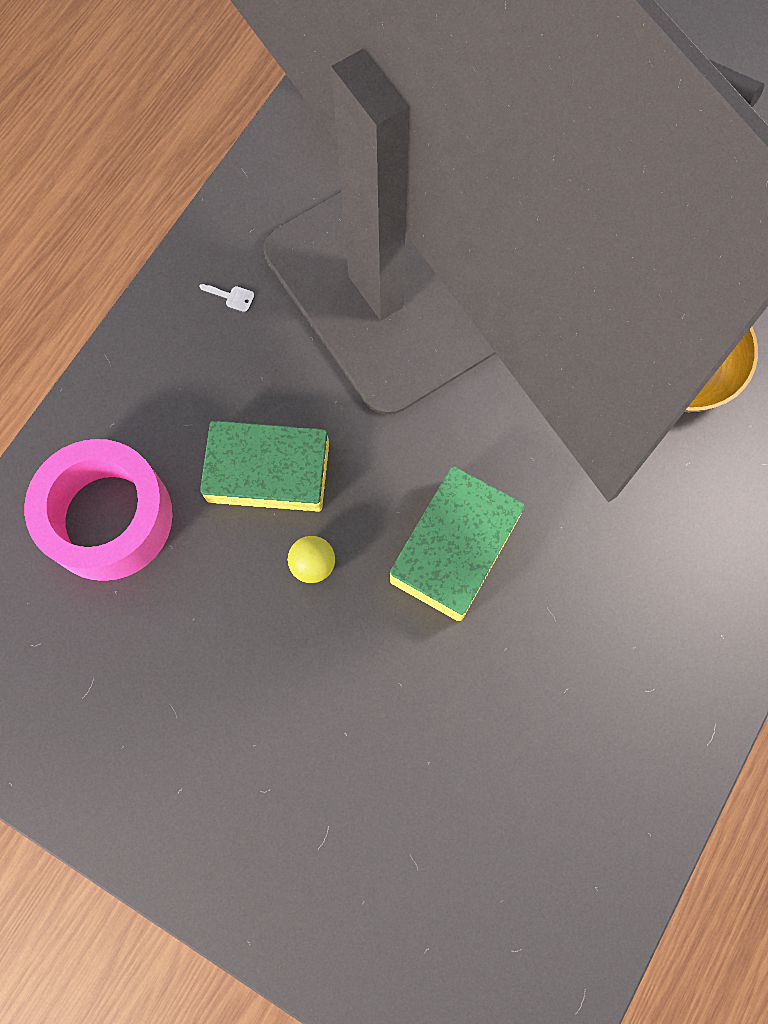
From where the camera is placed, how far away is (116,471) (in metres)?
0.823

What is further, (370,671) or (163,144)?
(163,144)

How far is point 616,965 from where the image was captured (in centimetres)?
73.0

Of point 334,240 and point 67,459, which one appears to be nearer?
point 67,459

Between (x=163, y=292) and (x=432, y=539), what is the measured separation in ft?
1.163

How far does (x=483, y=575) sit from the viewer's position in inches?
30.55

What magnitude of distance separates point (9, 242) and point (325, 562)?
4.895 ft

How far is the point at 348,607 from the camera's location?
0.808 metres

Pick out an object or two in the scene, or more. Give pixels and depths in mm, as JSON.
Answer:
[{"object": "ball", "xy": [311, 559], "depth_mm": 780}]

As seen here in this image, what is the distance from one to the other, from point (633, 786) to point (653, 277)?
1.489 feet

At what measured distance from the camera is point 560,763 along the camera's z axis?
2.533 ft

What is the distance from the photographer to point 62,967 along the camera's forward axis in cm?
157.2

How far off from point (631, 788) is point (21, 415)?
146.5cm

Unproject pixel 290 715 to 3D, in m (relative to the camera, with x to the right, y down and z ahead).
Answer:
(-0.077, 0.168, 0.784)

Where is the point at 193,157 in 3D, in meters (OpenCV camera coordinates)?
(-0.402, -0.748, 2.000)

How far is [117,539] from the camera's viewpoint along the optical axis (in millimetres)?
777

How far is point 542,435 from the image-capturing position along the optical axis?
0.850 metres

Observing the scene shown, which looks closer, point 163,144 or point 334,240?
point 334,240
